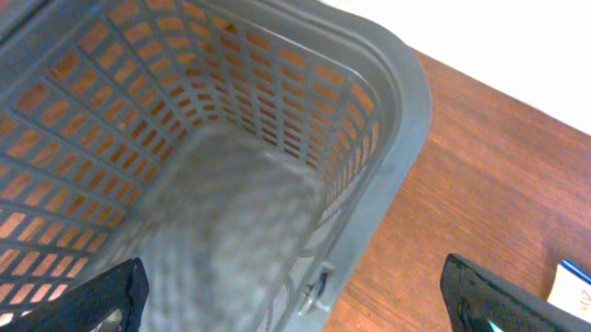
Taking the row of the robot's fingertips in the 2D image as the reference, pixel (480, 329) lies below it.
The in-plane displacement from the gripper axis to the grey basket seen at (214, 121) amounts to 12.8 centimetres to the left and 6.9 centimetres down.
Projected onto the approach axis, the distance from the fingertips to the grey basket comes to 37.8 centimetres.
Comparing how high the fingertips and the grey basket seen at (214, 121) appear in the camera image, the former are lower.
